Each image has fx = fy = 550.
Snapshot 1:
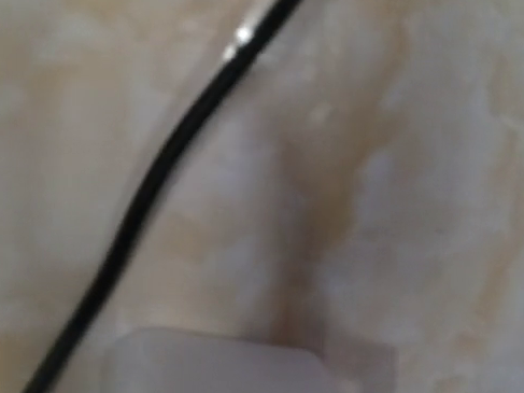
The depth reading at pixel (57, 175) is 9.3 centimetres.
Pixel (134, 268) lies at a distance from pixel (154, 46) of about 4.1 centimetres.
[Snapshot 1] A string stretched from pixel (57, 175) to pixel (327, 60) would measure 5.4 centimetres.
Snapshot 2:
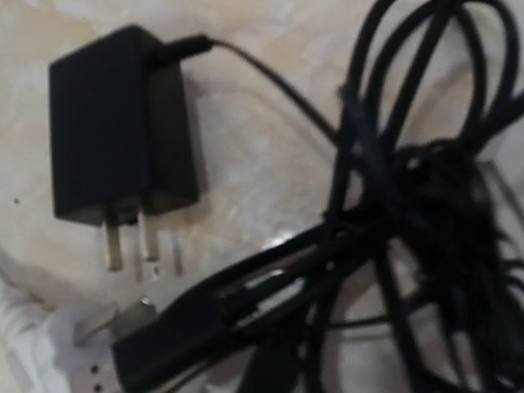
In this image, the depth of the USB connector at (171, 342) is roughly 11.9 centimetres.
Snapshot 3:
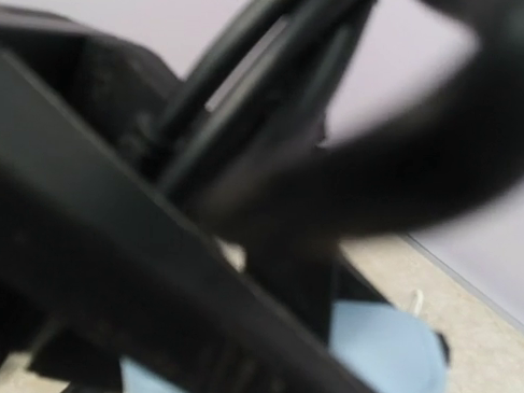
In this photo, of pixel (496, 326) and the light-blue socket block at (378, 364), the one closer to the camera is the light-blue socket block at (378, 364).
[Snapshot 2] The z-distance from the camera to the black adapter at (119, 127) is 13.8 centimetres.
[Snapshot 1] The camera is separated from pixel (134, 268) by 10.2 centimetres.
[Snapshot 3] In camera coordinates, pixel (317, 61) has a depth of 6.3 centimetres.
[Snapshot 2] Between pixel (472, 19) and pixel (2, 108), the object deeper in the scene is pixel (2, 108).
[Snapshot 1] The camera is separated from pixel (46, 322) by 10.0 centimetres.
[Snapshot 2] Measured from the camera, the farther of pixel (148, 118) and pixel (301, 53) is pixel (301, 53).
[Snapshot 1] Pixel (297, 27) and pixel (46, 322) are 7.3 centimetres apart.
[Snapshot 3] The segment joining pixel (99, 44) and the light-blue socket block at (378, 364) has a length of 6.8 centimetres.
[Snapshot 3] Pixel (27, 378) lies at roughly 44.0 centimetres from the camera.
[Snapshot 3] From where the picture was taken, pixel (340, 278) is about 8.6 centimetres away.
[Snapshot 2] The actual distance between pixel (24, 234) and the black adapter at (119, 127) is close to 6.0 centimetres.
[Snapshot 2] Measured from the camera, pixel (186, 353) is 11.8 centimetres away.
